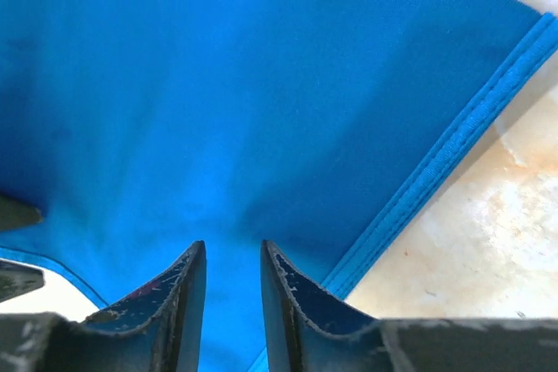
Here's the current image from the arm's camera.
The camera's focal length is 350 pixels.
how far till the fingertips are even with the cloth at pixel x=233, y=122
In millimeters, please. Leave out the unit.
48
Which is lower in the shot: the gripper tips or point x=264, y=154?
the gripper tips
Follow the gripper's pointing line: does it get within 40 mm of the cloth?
yes
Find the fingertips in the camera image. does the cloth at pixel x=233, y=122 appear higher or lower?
higher
